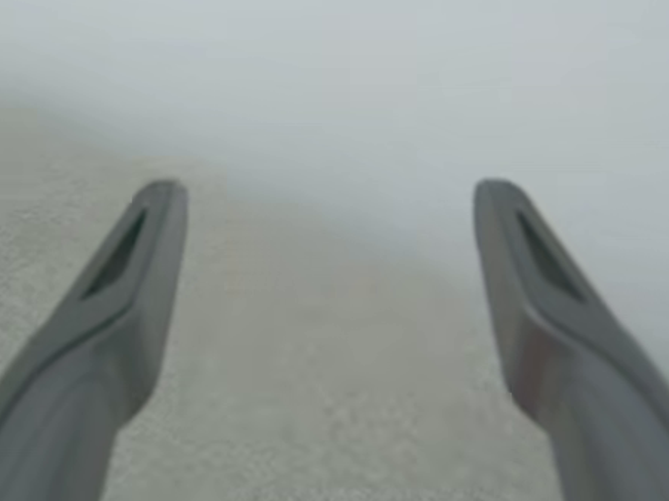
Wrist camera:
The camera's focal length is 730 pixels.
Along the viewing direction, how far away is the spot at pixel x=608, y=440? 0.072 meters.
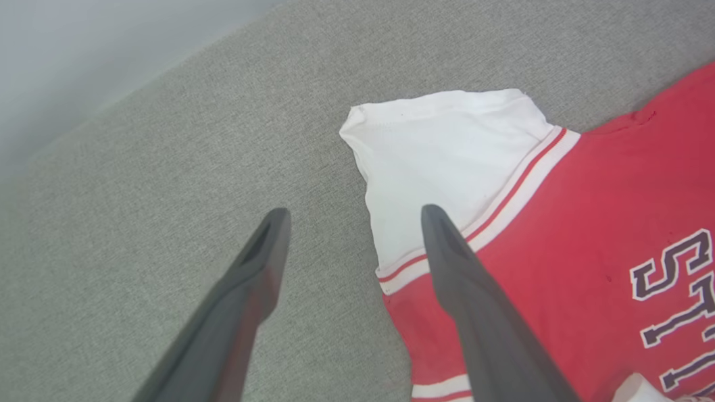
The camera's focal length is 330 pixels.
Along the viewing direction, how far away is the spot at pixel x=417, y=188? 0.231 meters.
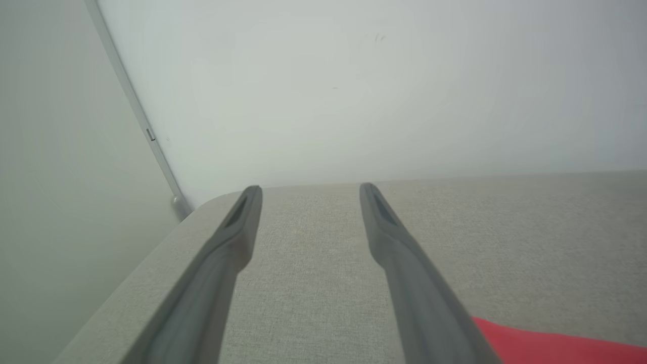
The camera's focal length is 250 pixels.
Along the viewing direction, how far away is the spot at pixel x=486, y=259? 0.273 meters.
